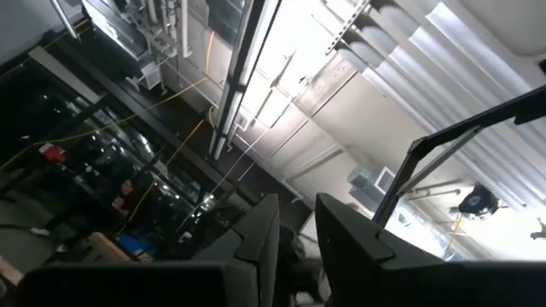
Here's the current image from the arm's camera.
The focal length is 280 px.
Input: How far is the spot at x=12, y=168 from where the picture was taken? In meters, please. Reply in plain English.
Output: The spot at x=12, y=168 is at a depth of 3.46m.
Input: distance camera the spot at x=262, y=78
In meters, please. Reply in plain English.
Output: From the viewpoint of this photo, the spot at x=262, y=78 is 2.83m away.
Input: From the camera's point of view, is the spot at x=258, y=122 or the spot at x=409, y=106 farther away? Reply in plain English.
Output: Comparing the spot at x=409, y=106 with the spot at x=258, y=122, the object at greater depth is the spot at x=258, y=122.
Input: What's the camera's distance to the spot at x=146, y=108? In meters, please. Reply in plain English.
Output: Looking through the camera, the spot at x=146, y=108 is about 3.98m away.
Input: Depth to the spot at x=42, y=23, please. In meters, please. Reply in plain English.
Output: In camera coordinates, the spot at x=42, y=23 has a depth of 3.55m.
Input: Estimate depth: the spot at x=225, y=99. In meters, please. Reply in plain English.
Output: From the look of it, the spot at x=225, y=99 is 2.73m from the camera.
